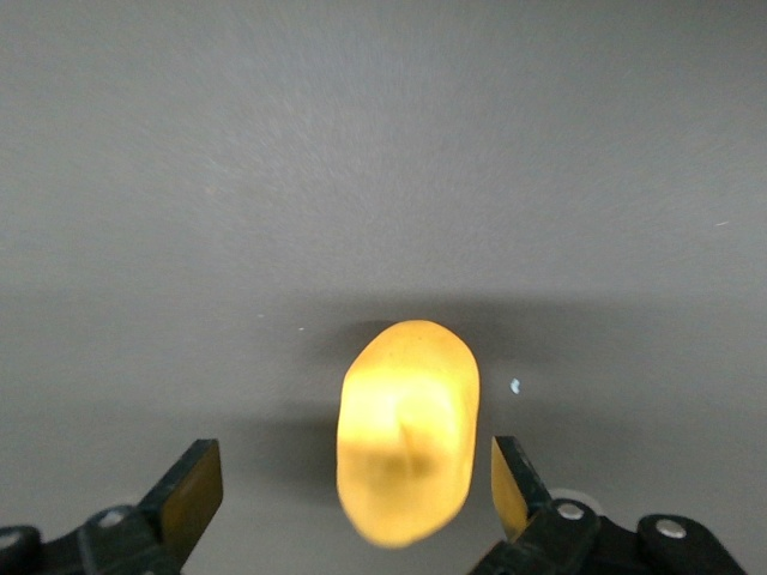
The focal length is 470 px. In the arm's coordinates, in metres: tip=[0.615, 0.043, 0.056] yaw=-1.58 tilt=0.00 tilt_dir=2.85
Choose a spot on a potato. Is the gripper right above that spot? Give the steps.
Potato: pixel (409, 431)
Where the gripper would land: (358, 461)
Gap right in the image ≈ 0.018 m
Gap up in the image ≈ 0.012 m
Image right, in the arm's axes = (cos(yaw), sin(yaw)) = (cos(-1.58), sin(-1.58)) = (-0.009, -1.000)
Image up, in the arm's axes = (-sin(yaw), cos(yaw)) = (1.000, -0.009)
Move = gap right × image right + gap up × image up = 0.018 × (-0.009, -1.000) + 0.012 × (1.000, -0.009) = (0.012, -0.018) m
Target = tip + move = (0.615, 0.043) + (0.012, -0.018) = (0.627, 0.025) m
Distance to move = √(0.012² + (-0.018)²) = 0.022 m
Lined up (within 0.02 m)? 0.022 ≥ 0.02, so no
